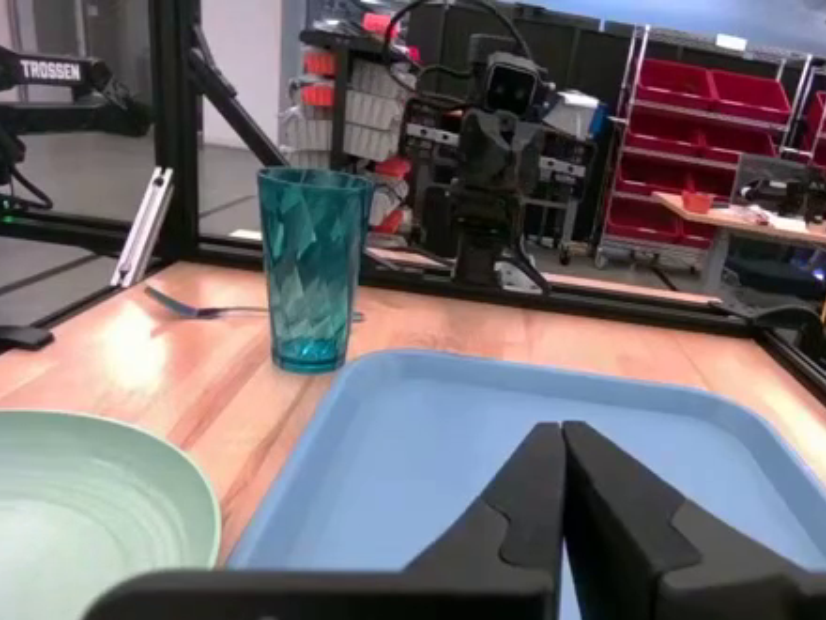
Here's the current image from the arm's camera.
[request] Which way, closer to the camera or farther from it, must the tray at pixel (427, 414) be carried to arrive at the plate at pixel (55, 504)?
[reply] closer
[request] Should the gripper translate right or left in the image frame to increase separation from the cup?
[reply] right
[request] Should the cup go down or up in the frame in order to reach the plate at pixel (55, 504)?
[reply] down
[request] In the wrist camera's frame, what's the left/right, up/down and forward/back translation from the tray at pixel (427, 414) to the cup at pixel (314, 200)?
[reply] 0.080 m left, 0.158 m up, 0.020 m back
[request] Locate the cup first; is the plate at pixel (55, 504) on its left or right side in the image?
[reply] left
